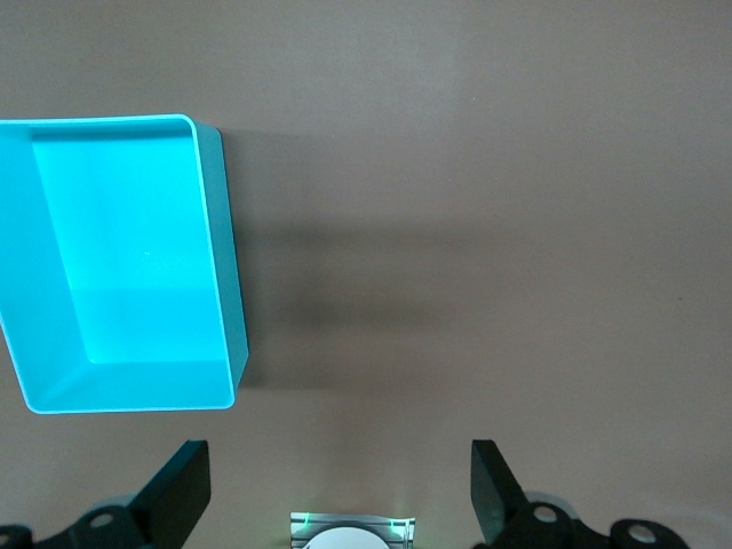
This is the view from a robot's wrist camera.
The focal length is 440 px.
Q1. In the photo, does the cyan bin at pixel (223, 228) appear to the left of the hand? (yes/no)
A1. Yes

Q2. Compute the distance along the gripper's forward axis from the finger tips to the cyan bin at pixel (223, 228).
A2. 0.347 m

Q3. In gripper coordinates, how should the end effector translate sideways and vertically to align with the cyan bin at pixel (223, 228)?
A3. Left 0.156 m, up 0.090 m

